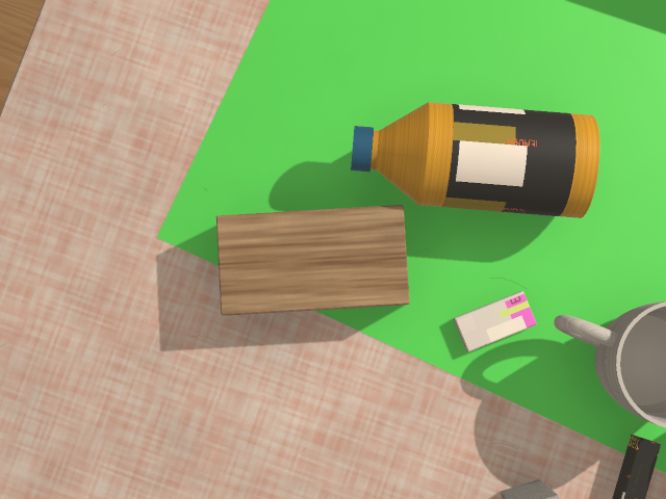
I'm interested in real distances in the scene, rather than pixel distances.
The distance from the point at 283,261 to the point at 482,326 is 0.145 m.
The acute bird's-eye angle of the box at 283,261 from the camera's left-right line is 3°.
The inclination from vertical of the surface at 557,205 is 29°.
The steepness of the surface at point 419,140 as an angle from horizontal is 35°.
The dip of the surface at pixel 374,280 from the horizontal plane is 0°.
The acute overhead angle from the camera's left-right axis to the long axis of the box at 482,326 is 22°.
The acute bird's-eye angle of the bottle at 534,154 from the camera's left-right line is 5°.
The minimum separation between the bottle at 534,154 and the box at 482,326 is 0.054 m.
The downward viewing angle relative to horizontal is 85°.
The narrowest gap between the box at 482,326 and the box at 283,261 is 0.034 m.
